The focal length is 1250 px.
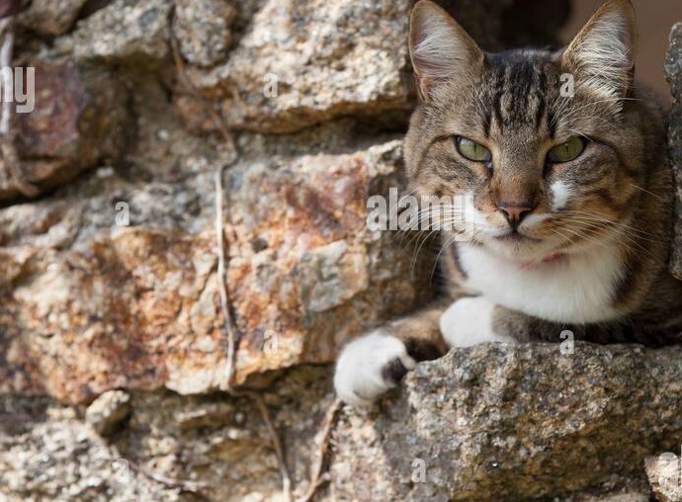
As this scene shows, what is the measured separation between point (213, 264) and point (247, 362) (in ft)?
0.87

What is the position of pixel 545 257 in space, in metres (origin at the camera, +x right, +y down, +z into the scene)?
(0.47, 0.01, 2.87)

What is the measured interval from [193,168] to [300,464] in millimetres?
814

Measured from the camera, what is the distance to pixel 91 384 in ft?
10.5

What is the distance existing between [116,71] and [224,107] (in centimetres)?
32

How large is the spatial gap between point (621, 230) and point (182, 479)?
1.25m

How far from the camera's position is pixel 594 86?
113 inches

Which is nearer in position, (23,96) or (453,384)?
(453,384)

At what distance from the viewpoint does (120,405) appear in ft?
10.4

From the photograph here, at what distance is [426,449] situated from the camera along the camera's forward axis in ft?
9.23

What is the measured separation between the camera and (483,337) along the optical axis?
290cm

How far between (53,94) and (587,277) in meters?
1.45

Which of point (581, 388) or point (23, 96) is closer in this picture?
point (581, 388)

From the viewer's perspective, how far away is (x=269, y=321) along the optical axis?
3.06m

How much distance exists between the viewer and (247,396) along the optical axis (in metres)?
3.14

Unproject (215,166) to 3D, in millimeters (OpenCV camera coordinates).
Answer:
(-319, -217, 3237)

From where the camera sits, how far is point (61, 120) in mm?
3256

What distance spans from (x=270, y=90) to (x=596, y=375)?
1.08 metres

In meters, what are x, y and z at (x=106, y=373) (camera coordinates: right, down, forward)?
(-0.59, 0.31, 3.18)

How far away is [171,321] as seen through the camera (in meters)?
3.13
